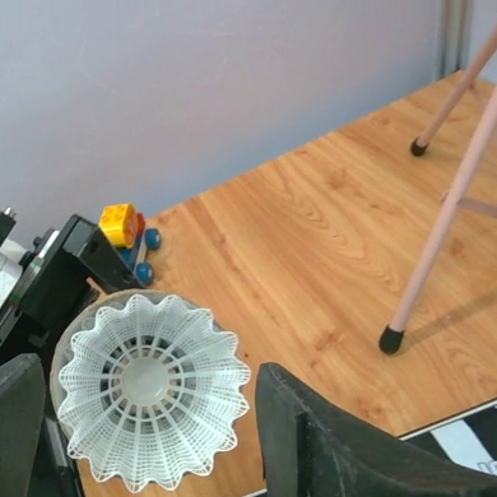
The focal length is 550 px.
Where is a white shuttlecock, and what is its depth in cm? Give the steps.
Pixel: (153, 375)
Edges: (64, 391), (240, 391)
Apparent size = 240 - 64 = 176 px
Physical size ~ 6.1 cm
Depth = focal length * physical size / apparent size = 550 * 6.1 / 176 = 19.1 cm
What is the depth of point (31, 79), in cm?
64.8
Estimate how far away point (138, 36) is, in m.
0.66
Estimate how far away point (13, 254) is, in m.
0.28
